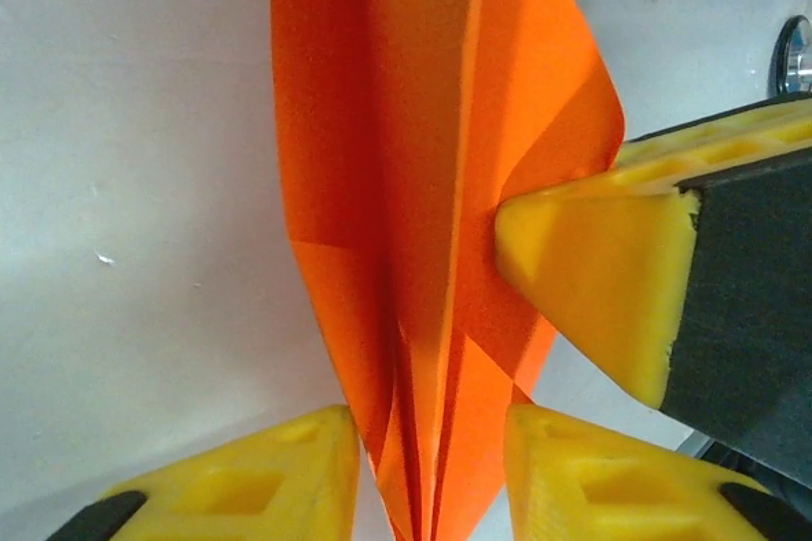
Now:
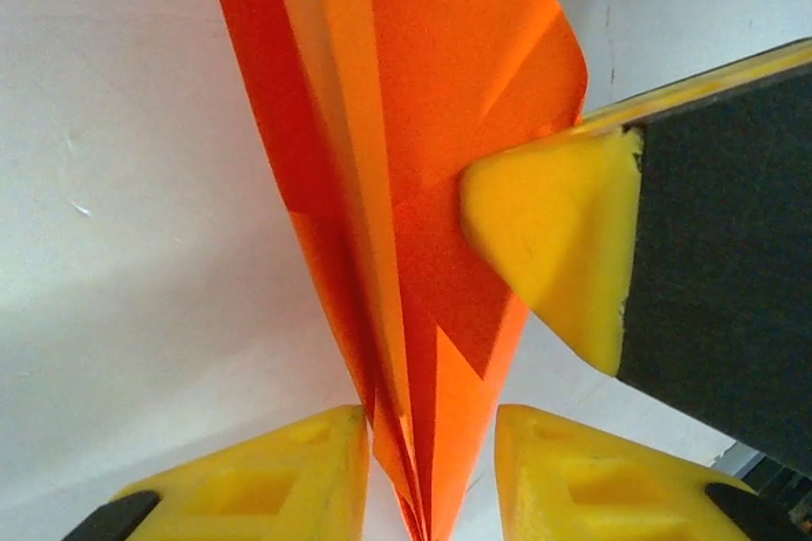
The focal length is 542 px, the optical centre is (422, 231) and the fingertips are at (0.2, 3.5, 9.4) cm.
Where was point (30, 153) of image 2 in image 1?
[53, 201]
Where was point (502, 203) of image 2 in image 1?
[545, 242]
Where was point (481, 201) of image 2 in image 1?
[521, 237]
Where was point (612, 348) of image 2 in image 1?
[657, 384]
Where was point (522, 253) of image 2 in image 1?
[566, 290]
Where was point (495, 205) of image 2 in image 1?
[537, 243]
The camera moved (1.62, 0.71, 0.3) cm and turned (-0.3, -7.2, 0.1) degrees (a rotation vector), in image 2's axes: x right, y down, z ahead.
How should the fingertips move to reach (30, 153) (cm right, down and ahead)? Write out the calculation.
In image 1: (53, 201)
Lens distortion: small
Corrected for the turn = (53, 201) rotated by (0.3, 7.2, -0.1) degrees = (145, 201)
Disparity in x = 145 − 30 = 115 px
Pixels from centre = 145 − 422 = -277 px
Depth = (focal length × move right − pixels from centre × move ahead) / disparity = (542 × 1.62 − (-277) × 0.3) / 115 = (878.04 − (-83.1)) / 115 = 961.14 / 115 = 8.4 cm
Right of the camera = (x − centre x) × depth / focal length = (30 − 422) × 8.4 / 542 = -6.1 cm
Down from the camera = (y − centre y) × depth / focal length = (153 − 231) × 8.4 / 542 = -1.2 cm
Offset = (right, down, depth) − fingertips = (-6.1, -1.2, 8.4) − (0.2, 3.5, 9.4) = (-6.3, -4.7, -1.0) cm
If I closed now, would that point be between the fingertips? no
